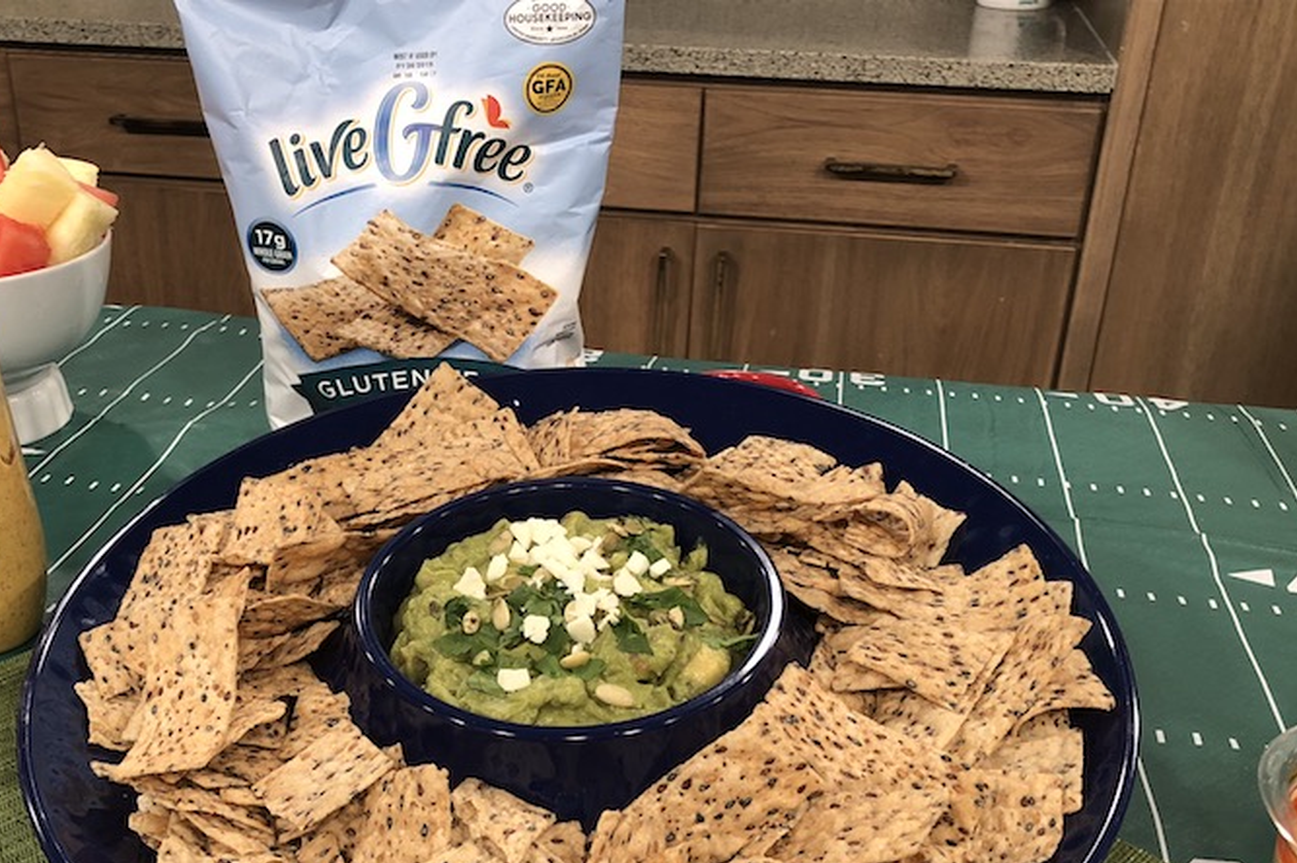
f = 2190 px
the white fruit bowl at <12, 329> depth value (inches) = 40
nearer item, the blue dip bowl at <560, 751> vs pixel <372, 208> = blue dip bowl at <560, 751>
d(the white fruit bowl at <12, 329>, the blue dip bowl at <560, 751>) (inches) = 16
